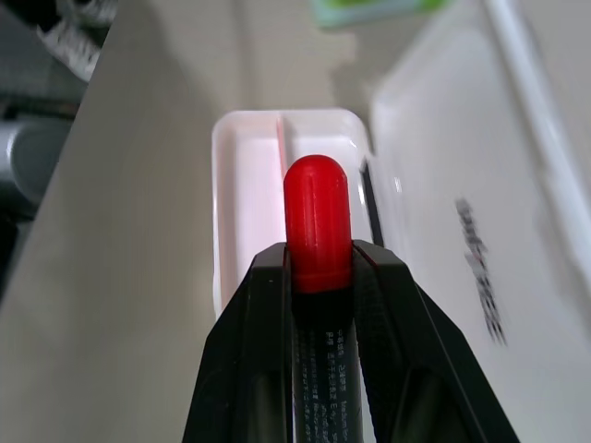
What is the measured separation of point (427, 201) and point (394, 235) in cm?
3.3

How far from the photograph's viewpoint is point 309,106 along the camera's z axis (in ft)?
0.819

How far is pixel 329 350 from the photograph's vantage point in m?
0.090

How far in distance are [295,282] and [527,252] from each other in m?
0.088

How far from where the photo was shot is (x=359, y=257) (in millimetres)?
86

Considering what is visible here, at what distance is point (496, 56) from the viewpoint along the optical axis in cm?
13.5

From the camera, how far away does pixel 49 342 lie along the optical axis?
188 millimetres

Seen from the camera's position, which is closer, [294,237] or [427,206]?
[294,237]

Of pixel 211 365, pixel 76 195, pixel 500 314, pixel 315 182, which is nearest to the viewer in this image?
pixel 211 365

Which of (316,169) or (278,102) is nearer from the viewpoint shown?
(316,169)

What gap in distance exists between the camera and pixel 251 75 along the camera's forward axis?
25.3cm

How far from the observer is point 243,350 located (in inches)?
2.43

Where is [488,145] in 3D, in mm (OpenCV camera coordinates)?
(77, -30, 141)

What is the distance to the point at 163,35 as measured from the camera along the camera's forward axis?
0.256m

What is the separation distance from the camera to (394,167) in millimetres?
207

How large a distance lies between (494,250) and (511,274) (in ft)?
0.037

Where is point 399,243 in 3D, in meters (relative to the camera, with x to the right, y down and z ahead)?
(0.060, 0.012, 0.201)

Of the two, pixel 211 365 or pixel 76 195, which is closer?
pixel 211 365

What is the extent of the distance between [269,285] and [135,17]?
0.874ft

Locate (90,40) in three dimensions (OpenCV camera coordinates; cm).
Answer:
(-54.4, -49.8, 98.7)

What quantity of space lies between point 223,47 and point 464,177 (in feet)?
0.627

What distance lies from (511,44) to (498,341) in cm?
10.9

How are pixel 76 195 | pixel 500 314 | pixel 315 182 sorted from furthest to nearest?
pixel 76 195 → pixel 500 314 → pixel 315 182
